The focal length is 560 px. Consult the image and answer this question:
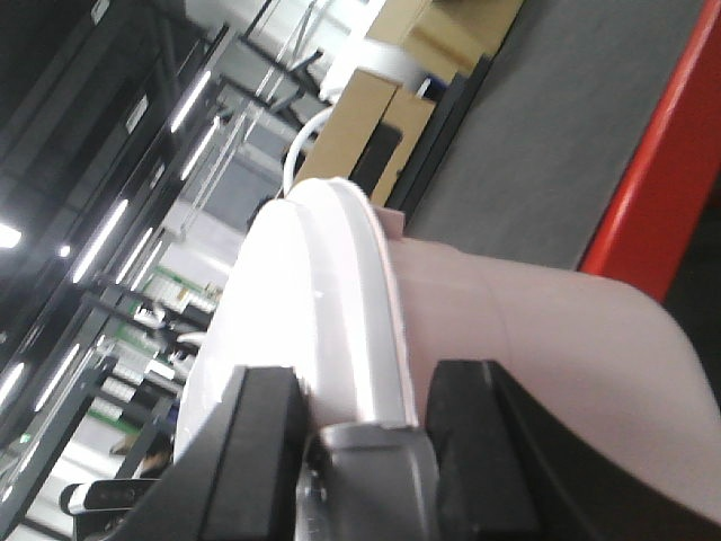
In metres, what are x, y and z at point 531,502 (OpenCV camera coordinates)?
(0.022, 0.032, 0.071)

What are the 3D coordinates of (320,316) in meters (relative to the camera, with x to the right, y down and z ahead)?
(-0.008, 0.014, 0.121)

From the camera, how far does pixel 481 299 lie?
0.473 feet

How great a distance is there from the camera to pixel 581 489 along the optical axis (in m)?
0.071

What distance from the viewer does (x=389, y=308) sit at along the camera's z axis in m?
0.120

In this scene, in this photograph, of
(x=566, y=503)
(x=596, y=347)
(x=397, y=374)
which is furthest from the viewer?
(x=596, y=347)

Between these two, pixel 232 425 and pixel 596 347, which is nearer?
pixel 232 425

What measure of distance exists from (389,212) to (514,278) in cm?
4.0

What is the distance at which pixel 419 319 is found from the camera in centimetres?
13.3

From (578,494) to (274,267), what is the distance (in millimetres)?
108

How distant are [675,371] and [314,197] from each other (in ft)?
0.362

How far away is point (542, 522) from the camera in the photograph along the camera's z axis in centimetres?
6.8

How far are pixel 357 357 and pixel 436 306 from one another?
34 millimetres

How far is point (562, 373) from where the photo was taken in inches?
5.42

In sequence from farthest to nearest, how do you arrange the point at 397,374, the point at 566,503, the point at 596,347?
the point at 596,347
the point at 397,374
the point at 566,503

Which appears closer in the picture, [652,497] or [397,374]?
[652,497]

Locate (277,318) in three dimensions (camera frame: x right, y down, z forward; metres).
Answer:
(-0.021, 0.017, 0.143)

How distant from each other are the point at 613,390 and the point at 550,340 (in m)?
0.019

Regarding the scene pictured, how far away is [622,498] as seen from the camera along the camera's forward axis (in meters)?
0.070

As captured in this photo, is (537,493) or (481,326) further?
(481,326)

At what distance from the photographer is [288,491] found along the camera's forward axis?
8.1 cm

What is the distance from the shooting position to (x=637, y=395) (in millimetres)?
142

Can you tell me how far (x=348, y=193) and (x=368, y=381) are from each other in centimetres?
6.4
